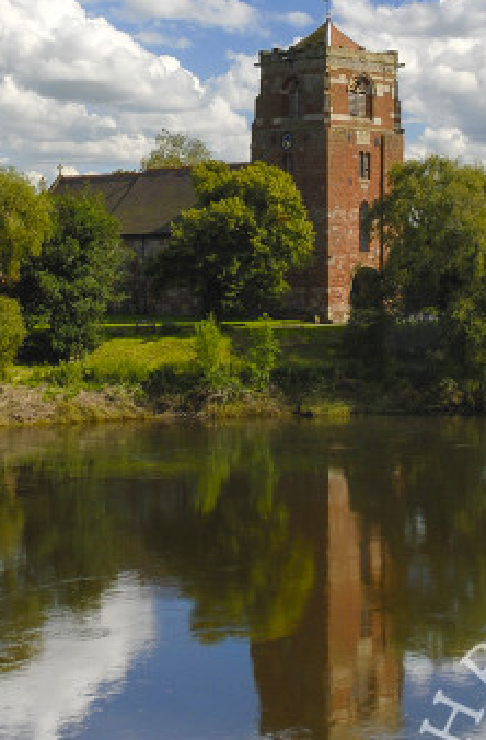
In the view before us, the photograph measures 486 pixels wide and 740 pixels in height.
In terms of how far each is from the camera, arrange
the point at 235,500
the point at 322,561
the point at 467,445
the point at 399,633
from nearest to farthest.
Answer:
1. the point at 399,633
2. the point at 322,561
3. the point at 235,500
4. the point at 467,445

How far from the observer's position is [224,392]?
145 ft

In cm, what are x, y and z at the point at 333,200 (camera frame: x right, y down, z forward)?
(479, -893, 6128)

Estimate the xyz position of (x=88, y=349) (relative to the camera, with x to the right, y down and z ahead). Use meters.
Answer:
(-6.03, -0.89, 46.75)

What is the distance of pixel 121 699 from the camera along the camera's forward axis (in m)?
14.2

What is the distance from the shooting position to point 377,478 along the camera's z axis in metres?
30.2

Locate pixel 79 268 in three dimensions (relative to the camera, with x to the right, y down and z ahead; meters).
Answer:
(-6.37, -4.01, 46.10)

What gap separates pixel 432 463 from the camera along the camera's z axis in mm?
32727

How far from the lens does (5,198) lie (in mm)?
41608

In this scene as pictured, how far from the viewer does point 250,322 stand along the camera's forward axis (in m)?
55.7

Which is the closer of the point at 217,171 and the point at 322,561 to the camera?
the point at 322,561

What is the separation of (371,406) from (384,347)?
309 centimetres

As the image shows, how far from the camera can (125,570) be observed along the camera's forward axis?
68.7 feet

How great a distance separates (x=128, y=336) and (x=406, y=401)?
1252 centimetres

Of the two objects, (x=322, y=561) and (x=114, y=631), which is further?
(x=322, y=561)

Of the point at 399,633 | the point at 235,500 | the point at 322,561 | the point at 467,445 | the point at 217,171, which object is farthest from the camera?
the point at 217,171

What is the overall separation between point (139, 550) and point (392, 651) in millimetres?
7968

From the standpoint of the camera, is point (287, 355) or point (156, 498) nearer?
point (156, 498)

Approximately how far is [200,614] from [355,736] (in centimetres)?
541

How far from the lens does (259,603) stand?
18491 mm

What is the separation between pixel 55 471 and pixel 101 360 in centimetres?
1406

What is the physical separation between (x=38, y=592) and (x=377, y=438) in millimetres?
19751

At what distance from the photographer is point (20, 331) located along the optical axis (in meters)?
39.5
